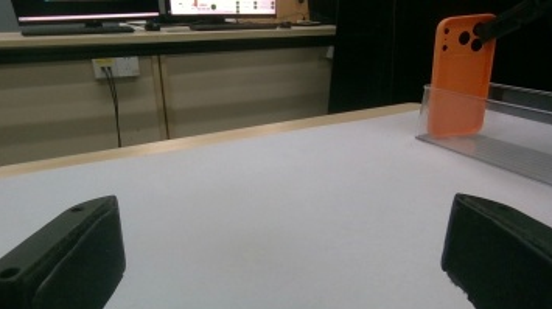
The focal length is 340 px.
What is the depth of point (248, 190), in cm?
34.6
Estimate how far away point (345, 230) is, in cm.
28.4
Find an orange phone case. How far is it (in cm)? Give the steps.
Location: (462, 62)
Edge pixels: (433, 72), (490, 78)
Span in the image = sqrt((490 - 433)^2 + (78 - 72)^2) = 57 px
True span: about 7.7 cm
Distance from the camera = focal length * true span / span in the image = 340 * 7.7 / 57 = 45.9 cm
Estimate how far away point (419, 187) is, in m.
0.352
